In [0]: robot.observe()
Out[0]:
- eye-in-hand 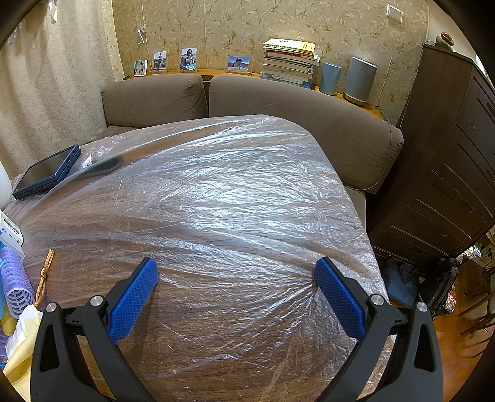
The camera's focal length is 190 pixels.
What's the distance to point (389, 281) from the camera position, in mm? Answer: 738 mm.
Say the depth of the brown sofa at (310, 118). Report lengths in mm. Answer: 685 mm.
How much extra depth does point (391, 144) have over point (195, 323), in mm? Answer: 482 mm.
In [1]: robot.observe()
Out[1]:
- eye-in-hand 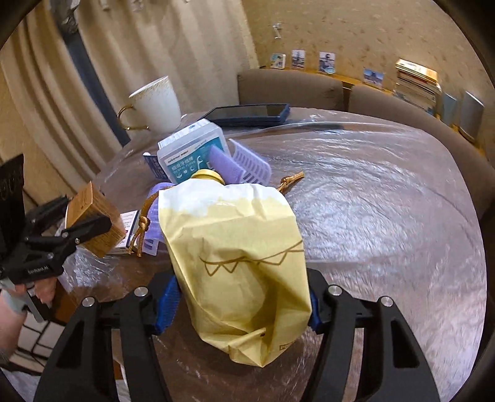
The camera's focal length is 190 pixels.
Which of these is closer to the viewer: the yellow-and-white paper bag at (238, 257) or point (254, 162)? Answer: The yellow-and-white paper bag at (238, 257).
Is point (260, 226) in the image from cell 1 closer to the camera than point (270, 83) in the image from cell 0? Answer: Yep.
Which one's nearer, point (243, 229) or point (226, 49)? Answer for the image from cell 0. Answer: Point (243, 229).
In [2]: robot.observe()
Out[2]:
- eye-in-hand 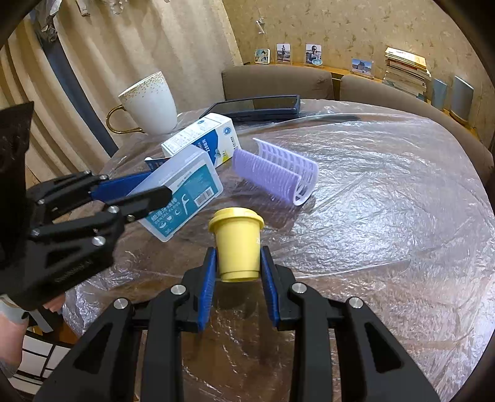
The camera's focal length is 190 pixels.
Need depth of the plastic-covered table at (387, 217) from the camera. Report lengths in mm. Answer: 119 mm.
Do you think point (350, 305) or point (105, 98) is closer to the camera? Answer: Point (350, 305).
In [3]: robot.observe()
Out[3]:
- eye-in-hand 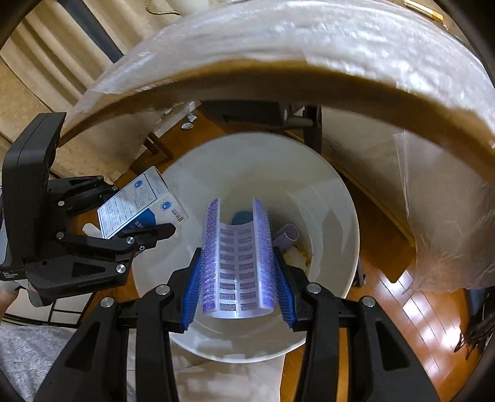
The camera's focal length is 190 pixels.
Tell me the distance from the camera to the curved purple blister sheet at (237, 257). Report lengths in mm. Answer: 93 mm.
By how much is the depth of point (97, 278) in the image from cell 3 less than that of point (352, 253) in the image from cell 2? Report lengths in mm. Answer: 21 mm.
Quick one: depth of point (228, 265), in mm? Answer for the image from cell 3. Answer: 90 mm.
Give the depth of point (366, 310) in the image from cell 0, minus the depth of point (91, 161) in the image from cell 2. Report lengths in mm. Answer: -912 mm.
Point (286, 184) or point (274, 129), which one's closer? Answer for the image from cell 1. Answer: Point (286, 184).
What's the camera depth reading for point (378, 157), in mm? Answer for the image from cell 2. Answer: 157 mm.
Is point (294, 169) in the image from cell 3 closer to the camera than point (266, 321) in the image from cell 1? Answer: Nope.
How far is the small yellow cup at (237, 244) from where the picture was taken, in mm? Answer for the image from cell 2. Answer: 104 mm.
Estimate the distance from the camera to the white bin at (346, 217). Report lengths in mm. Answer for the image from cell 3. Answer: 171 mm.
